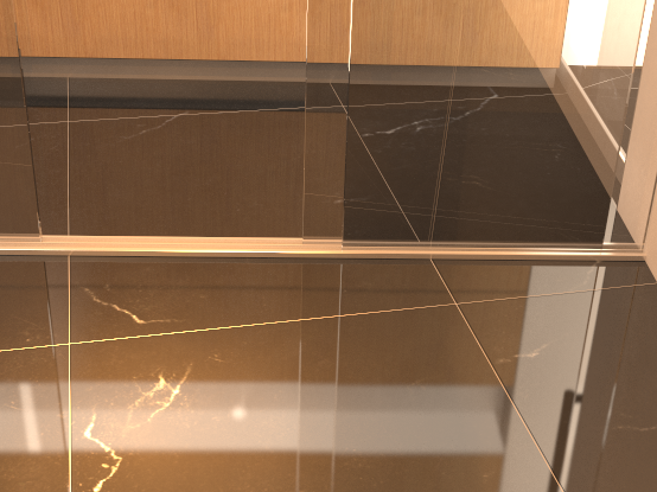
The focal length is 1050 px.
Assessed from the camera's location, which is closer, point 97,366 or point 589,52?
point 97,366

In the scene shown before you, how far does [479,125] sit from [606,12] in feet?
1.43

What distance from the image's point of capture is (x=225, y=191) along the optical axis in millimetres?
3308

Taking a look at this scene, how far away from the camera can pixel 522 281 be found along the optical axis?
2.91m

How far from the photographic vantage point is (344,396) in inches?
97.1

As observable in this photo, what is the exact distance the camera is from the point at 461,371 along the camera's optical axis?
2558mm

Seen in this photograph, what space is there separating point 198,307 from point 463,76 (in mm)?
917

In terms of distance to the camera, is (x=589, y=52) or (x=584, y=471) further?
(x=589, y=52)

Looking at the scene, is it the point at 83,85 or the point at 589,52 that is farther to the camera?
the point at 83,85

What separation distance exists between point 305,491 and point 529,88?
1.22 meters

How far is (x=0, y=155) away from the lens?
2.84m

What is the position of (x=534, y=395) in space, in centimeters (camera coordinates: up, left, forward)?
(-35, -48, 249)

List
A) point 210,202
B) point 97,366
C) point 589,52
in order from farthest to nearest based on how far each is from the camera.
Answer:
1. point 210,202
2. point 589,52
3. point 97,366

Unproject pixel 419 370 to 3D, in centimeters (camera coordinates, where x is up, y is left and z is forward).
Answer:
(-30, -22, 256)

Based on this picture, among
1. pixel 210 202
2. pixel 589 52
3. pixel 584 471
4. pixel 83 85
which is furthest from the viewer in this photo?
pixel 83 85

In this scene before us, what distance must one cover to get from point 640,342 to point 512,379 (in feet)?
1.28

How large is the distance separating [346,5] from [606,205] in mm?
933

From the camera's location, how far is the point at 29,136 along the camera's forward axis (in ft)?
9.23

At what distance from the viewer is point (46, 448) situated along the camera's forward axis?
229cm

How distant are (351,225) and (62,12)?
162cm

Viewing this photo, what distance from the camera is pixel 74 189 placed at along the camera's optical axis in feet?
10.8

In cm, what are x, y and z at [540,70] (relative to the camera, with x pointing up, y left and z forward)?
(46, -55, 272)

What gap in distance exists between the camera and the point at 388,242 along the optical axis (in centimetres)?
298
